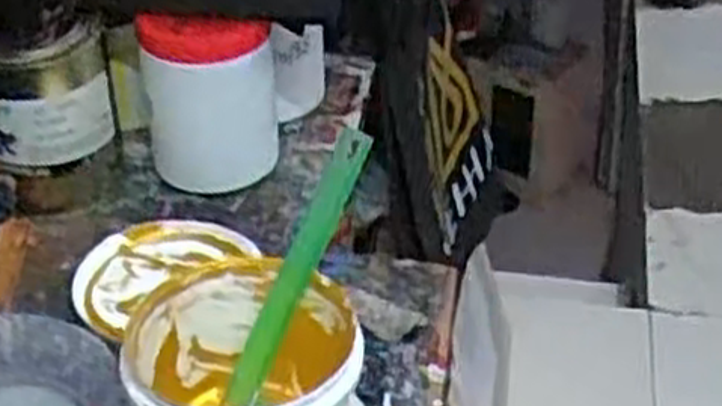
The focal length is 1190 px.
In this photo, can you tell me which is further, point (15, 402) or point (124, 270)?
point (124, 270)

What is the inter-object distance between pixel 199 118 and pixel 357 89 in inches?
8.00

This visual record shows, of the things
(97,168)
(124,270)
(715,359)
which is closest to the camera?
(124,270)

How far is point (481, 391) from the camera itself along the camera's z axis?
1.777m

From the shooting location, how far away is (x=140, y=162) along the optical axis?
0.967 metres

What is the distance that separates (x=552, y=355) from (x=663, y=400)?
0.809 ft

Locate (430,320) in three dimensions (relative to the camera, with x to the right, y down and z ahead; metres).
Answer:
(0.048, 0.082, 0.824)

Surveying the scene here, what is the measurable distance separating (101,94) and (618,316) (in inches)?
49.59

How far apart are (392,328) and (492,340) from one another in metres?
1.061

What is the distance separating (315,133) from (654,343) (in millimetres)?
1146

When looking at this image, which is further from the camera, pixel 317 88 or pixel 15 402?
pixel 317 88

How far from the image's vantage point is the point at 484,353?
5.999 feet

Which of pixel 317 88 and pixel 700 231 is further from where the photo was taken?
pixel 700 231

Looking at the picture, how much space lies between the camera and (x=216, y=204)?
94.3 centimetres

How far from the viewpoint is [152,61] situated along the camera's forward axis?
88.8cm

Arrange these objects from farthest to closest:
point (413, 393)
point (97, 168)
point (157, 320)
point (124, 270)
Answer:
point (97, 168) → point (124, 270) → point (413, 393) → point (157, 320)

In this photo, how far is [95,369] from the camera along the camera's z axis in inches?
28.61

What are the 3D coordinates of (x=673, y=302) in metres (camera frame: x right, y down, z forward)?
(0.563, 0.179, 2.131)

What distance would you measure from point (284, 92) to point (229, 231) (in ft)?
0.552

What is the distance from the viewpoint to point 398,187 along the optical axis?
1.297 m

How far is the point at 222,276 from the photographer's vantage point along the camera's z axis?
68.6 centimetres

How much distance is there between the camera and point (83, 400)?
2.383ft

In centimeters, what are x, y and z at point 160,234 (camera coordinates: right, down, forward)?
(-14.9, 2.3, 88.4)
